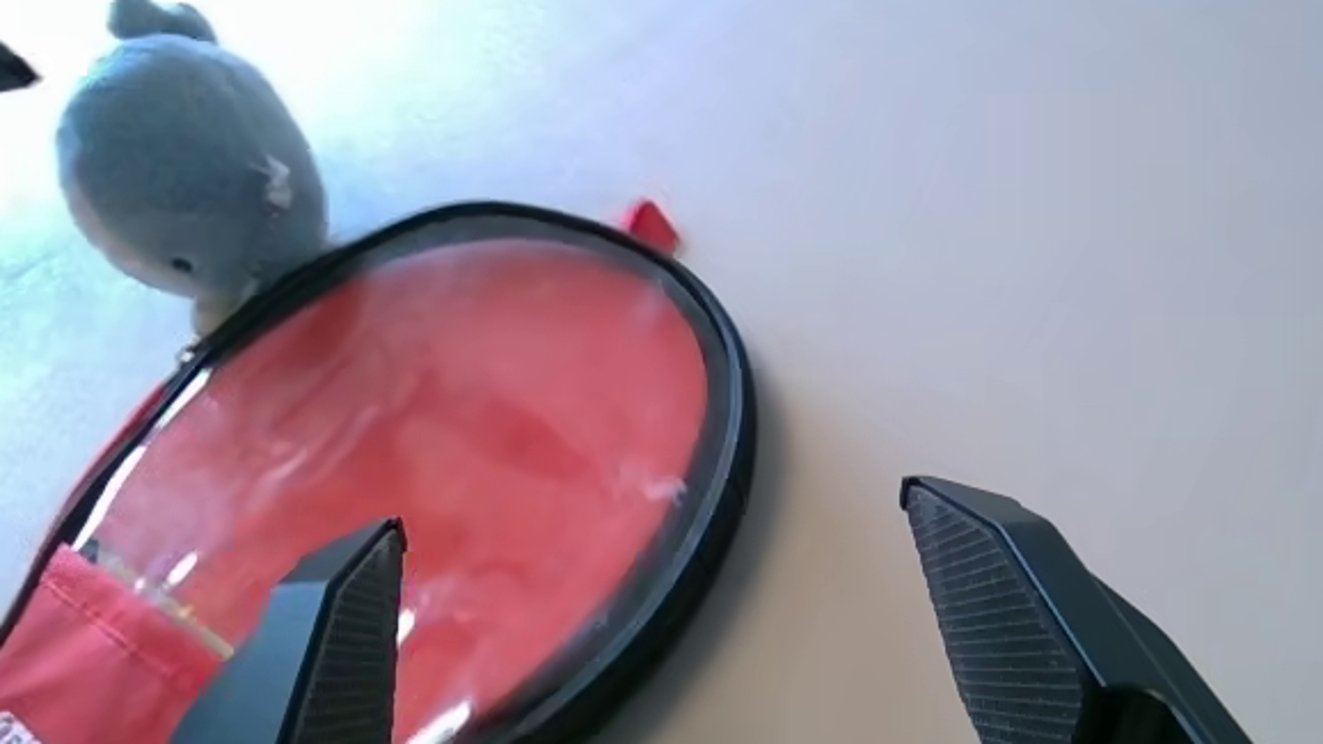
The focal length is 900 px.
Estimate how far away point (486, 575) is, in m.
0.21
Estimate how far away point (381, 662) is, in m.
0.12
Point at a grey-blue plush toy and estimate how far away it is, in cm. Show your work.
Pixel: (186, 168)
Opposite edges: (96, 247), (264, 78)
Apparent size = sqrt((264 - 96)^2 + (247 - 78)^2) = 238 px
Physical size: about 7.3 cm
Depth = focal length * physical size / apparent size = 900 * 7.3 / 238 = 27.6 cm
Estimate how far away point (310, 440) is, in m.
0.24
